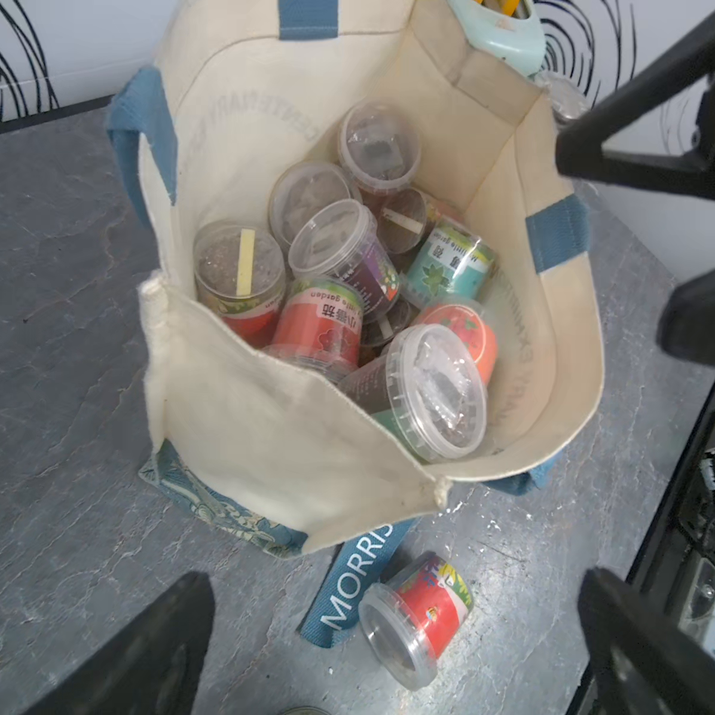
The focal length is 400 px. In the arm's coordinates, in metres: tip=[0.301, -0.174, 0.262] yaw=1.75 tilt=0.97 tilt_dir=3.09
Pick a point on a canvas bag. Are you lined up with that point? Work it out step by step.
Canvas bag: pixel (260, 434)
Going straight down, the gripper lands at: (290, 582)
Error right in the image ≈ -0.036 m
Error up in the image ≈ 0.053 m
Image right, in the arm's axes = (cos(yaw), sin(yaw)) = (cos(1.75), sin(1.75)) = (-0.178, 0.984)
Image up, in the arm's axes = (-sin(yaw), cos(yaw)) = (-0.984, -0.178)
Move = error right × image right + error up × image up = -0.036 × (-0.178, 0.984) + 0.053 × (-0.984, -0.178) = (-0.046, -0.045) m
New position = tip + move = (0.301, -0.174) + (-0.046, -0.045) = (0.255, -0.219) m
Distance to move = √((-0.046)² + (-0.045)²) = 0.064 m
Lined up (within 0.02 m)? 0.064 ≥ 0.02, so no
